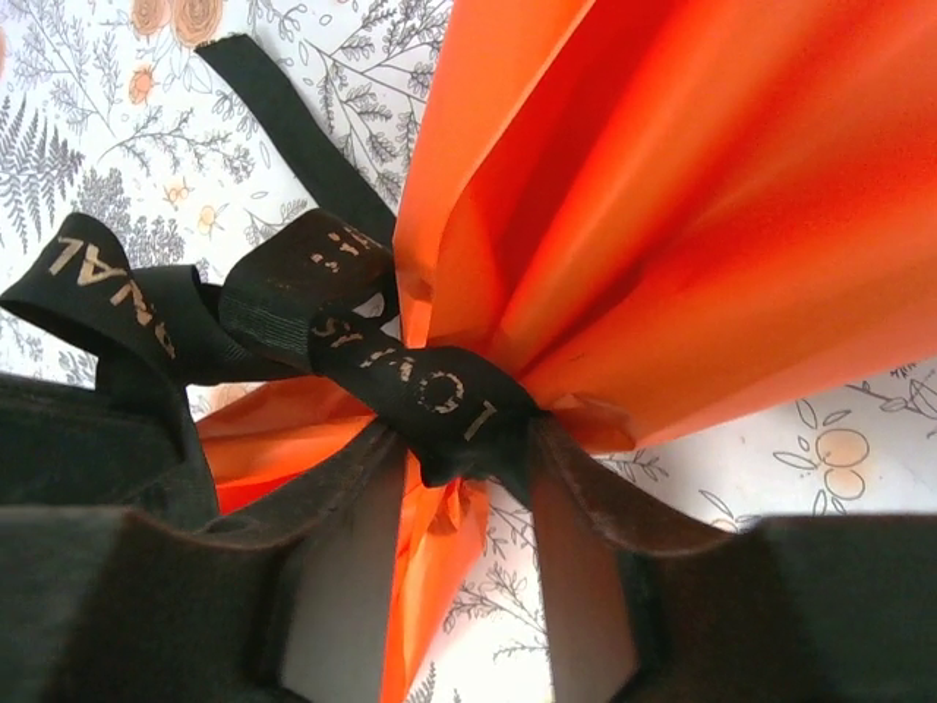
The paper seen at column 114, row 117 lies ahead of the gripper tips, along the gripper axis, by 0.23 meters.
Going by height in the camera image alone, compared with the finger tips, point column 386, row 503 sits lower.
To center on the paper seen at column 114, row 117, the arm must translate left.
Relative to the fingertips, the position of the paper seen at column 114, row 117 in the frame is higher.
